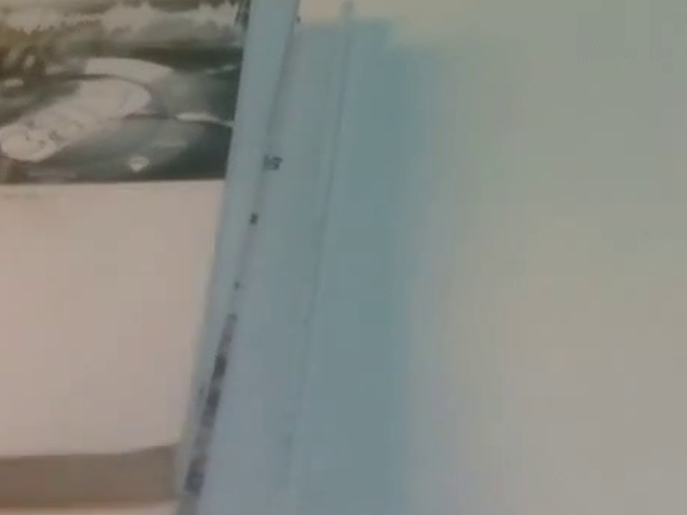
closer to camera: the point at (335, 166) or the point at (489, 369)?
The point at (489, 369)
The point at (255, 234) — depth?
32.2 centimeters
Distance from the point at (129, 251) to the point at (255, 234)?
4.9 centimeters
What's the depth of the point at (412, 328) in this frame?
31.2 centimeters
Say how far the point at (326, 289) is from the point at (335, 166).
5.1 centimeters
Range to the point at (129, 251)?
27.8 centimeters
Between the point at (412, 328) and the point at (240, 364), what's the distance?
4.1 centimeters
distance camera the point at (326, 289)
32.5 centimeters
